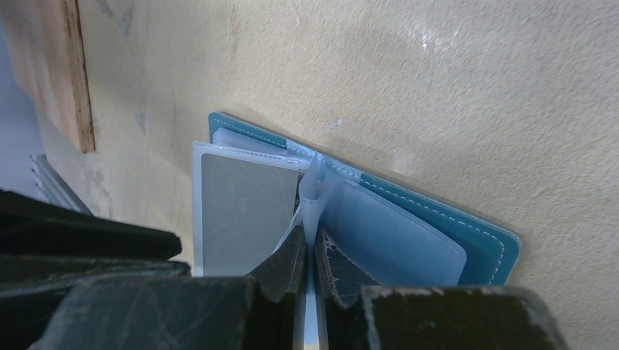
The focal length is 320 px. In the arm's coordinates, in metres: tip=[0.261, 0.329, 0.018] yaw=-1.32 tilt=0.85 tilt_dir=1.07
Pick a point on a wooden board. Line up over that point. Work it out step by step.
Wooden board: pixel (41, 21)
Going straight down, the gripper lands at: (322, 229)
Offset right in the picture ≈ -0.320 m
Offset up in the picture ≈ 0.130 m
Picture right, in the arm's axes = (cos(yaw), sin(yaw)) = (cos(-1.32), sin(-1.32)) = (0.248, -0.969)
Picture up, in the arm's axes = (-sin(yaw), cos(yaw)) = (0.969, 0.248)
Move = offset right × picture right + offset up × picture up = -0.320 × (0.248, -0.969) + 0.130 × (0.969, 0.248) = (0.047, 0.342) m
New position = tip + move = (0.261, 0.329) + (0.047, 0.342) = (0.308, 0.671) m
Distance to move = √(0.047² + 0.342²) = 0.345 m
Lined up to begin with (within 0.02 m)? 0.345 ≥ 0.02, so no
